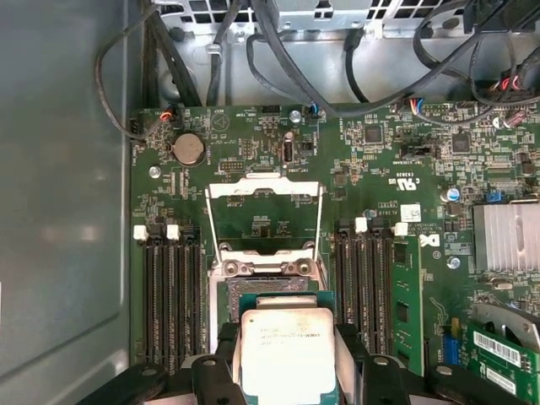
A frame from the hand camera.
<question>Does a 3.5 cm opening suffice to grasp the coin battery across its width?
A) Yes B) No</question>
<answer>A</answer>
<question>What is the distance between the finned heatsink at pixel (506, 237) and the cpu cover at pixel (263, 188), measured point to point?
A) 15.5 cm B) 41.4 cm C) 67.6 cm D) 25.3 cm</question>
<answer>A</answer>
